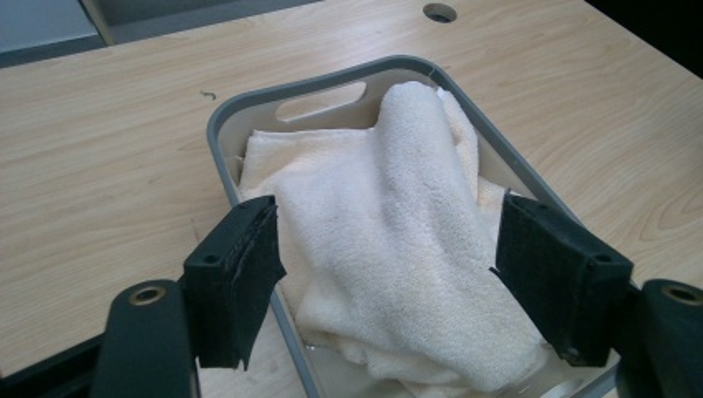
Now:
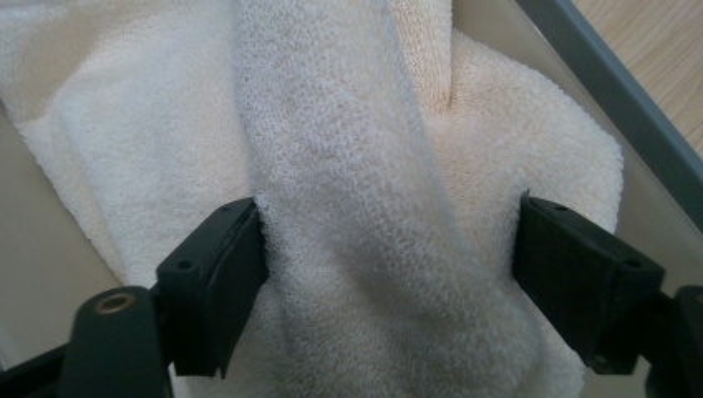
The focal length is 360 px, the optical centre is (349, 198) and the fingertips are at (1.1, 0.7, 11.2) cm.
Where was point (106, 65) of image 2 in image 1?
[300, 168]
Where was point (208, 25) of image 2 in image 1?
[357, 157]
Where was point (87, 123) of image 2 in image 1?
[296, 189]
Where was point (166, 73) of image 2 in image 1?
[336, 174]
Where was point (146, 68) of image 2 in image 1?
[323, 171]
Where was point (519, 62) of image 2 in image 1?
[508, 190]
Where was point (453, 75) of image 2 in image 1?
[479, 194]
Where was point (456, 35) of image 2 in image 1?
[480, 178]
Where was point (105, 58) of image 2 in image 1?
[298, 165]
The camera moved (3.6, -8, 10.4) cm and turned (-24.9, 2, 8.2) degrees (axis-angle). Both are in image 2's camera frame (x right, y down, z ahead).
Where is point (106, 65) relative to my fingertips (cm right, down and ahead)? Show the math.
In image 1: (300, 168)
Lens distortion: small
Without the rotation = (300, 168) rotated by (24.9, -2, -8.2) degrees = (262, 3)
Shift in x = 262 − 106 = 156 px
Pixels from centre = 262 − 349 = -87 px
Depth = (focal length × move right − pixels from centre × move ahead) ÷ shift = (360 × 3.6 − (-87) × 10.4) ÷ 156 = (1296 − (-904.8)) ÷ 156 = 2200.8 ÷ 156 = 14.1 cm
Right of the camera = (x − centre x) × depth ÷ focal length = (106 − 349) × 14.1 ÷ 360 = -9.5 cm
Down from the camera = (y − centre y) × depth ÷ focal length = (65 − 198) × 14.1 ÷ 360 = -5.2 cm
Offset = (right, down, depth) − fingertips = (-9.5, -5.2, 14.1) − (1.1, 0.7, 11.2) = (-10.6, -5.9, 2.9) cm
Would the fingertips close on that exact spot? no
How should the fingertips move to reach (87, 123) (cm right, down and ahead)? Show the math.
In image 1: (296, 189)
Lens distortion: small
Without the rotation = (296, 189) rotated by (24.9, -2, -8.2) degrees = (263, 30)
Shift in x = 263 − 87 = 176 px
Pixels from centre = 263 − 349 = -86 px
Depth = (focal length × move right − pixels from centre × move ahead) ÷ shift = (360 × 3.6 − (-86) × 10.4) ÷ 176 = (1296 − (-894.4)) ÷ 176 = 2190.4 ÷ 176 = 12.4 cm
Right of the camera ≈ -9.2 cm
Down from the camera ≈ -2.6 cm
Offset = (right, down, depth) − fingertips = (-9.2, -2.6, 12.4) − (1.1, 0.7, 11.2) = (-10.3, -3.3, 1.2) cm
Would the fingertips close on that exact spot? no
